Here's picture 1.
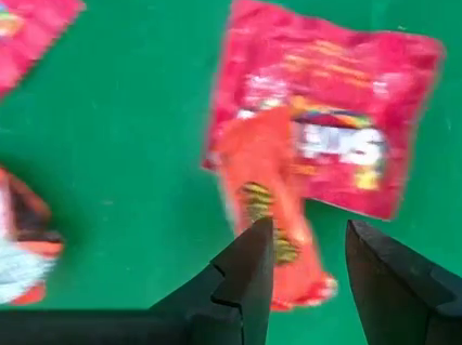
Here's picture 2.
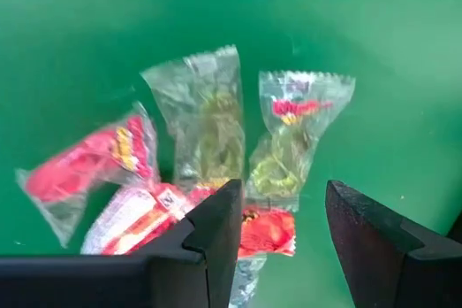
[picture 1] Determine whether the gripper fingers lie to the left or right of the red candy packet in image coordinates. Left.
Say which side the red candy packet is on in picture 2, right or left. Left.
